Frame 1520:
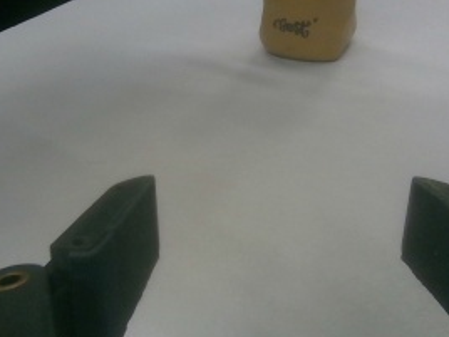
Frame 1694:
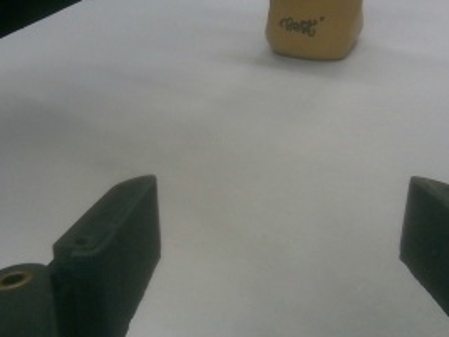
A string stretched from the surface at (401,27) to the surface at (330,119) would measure 6.2 inches.
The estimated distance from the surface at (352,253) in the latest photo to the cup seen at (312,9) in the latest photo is 7.7 inches.
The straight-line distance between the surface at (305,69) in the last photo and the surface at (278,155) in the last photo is 4.3 inches.
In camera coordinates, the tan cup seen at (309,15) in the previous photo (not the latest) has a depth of 11.2 inches.
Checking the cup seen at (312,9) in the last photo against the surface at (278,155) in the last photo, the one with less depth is the surface at (278,155) in the last photo.
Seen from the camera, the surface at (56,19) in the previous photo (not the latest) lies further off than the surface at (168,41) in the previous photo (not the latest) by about 4.0 inches.
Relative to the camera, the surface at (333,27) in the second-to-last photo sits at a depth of 11.3 inches.
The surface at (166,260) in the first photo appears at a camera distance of 7.5 inches.
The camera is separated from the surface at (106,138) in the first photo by 11.0 inches.
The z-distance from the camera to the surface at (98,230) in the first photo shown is 2.9 inches.
